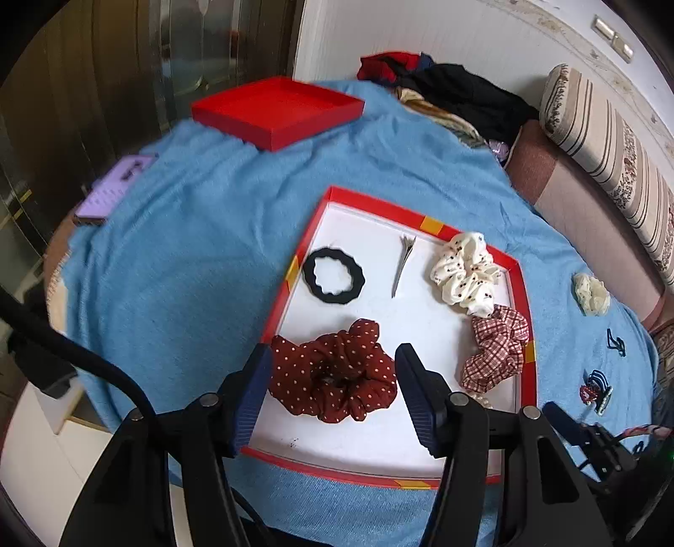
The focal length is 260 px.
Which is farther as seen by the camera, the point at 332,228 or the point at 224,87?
the point at 224,87

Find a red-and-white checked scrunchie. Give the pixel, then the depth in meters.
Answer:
[497,344], 0.189 meters

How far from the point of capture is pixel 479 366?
0.194 m

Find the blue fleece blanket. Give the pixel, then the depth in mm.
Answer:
[189, 252], 220 mm

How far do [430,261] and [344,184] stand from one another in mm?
145

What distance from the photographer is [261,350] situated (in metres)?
0.103

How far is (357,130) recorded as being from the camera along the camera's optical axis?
0.414 m

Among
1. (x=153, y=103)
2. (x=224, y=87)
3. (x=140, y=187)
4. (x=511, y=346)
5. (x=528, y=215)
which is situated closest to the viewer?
(x=511, y=346)

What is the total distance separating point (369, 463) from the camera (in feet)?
0.513

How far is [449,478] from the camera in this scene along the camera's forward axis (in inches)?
1.71

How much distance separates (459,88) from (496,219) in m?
0.425

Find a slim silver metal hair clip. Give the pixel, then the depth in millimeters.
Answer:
(402,262), 260 millimeters

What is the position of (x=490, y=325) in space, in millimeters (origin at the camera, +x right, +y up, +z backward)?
(143, -39, -206)

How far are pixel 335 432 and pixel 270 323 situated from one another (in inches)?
3.64

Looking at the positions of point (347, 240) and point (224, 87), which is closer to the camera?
point (347, 240)

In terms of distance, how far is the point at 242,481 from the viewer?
0.136m

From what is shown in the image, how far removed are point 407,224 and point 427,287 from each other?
0.081 metres

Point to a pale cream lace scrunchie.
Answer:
[592, 292]

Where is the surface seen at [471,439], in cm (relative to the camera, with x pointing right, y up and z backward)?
(3.7, -4.3, -5.5)

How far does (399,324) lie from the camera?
0.729ft

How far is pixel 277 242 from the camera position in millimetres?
246

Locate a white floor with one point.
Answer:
[35,463]

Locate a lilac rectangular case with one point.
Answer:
[112,192]
